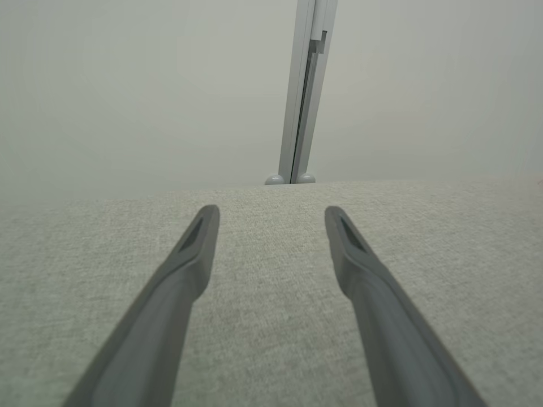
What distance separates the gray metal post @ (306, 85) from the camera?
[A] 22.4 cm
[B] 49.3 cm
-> B
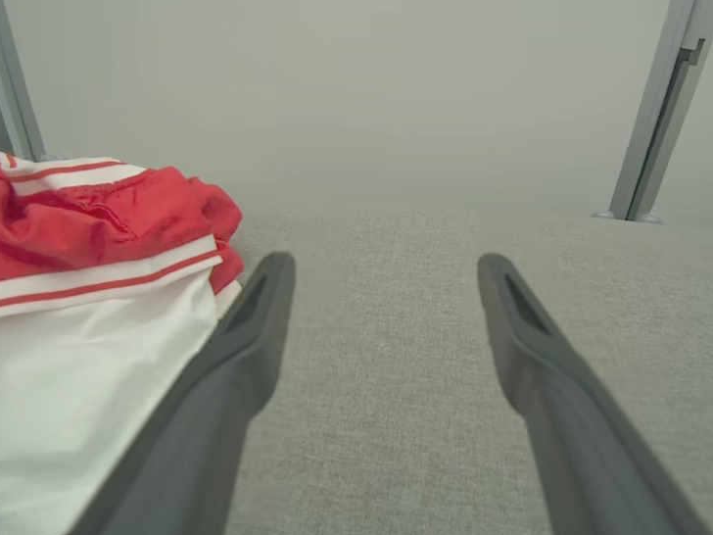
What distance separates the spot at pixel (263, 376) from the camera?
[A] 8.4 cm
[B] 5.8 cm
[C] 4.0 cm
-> A
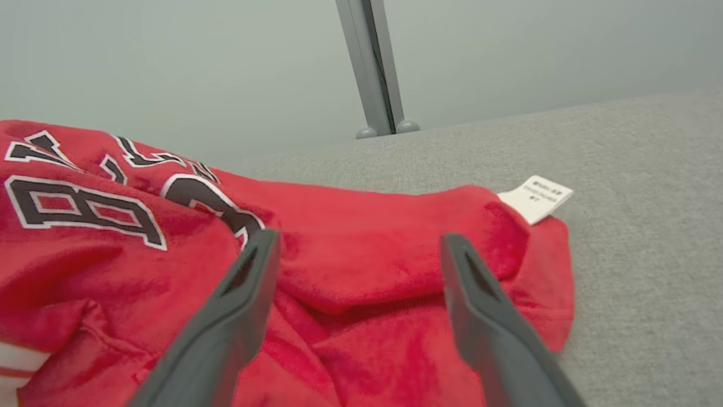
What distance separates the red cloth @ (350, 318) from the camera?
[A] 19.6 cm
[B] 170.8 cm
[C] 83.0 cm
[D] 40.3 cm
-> A
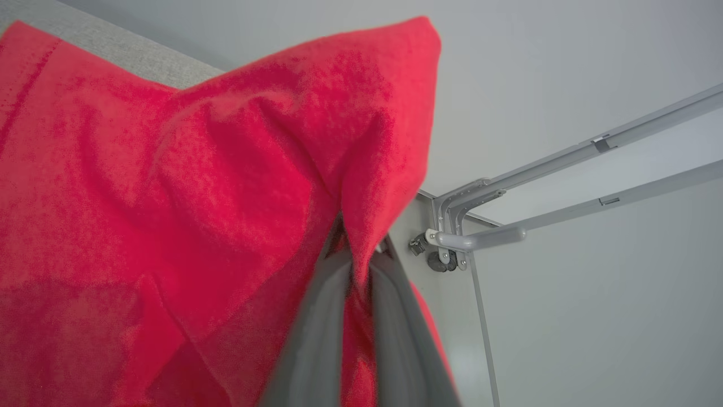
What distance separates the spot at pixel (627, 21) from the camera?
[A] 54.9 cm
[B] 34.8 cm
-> B
